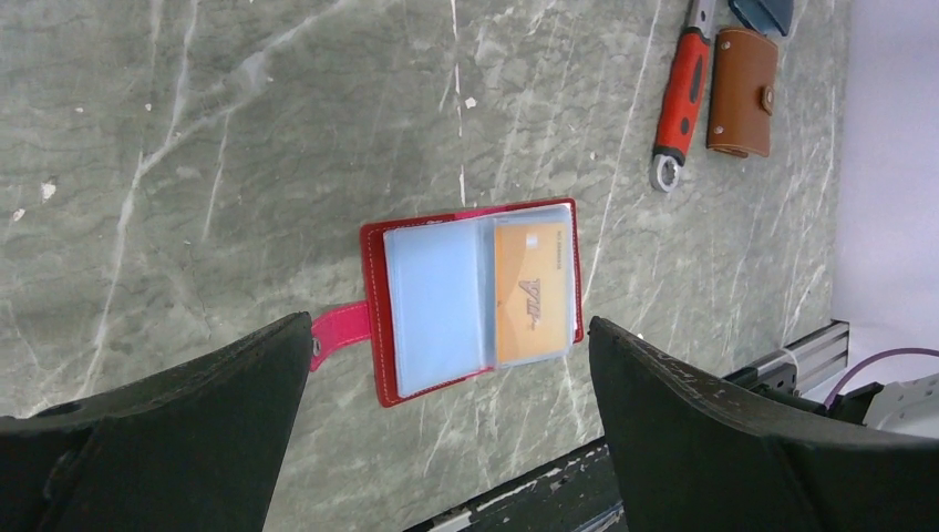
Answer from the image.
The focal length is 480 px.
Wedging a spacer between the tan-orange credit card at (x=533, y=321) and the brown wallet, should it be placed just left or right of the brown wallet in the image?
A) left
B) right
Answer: A) left
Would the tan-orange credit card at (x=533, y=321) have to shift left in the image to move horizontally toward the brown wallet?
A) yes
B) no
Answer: B) no
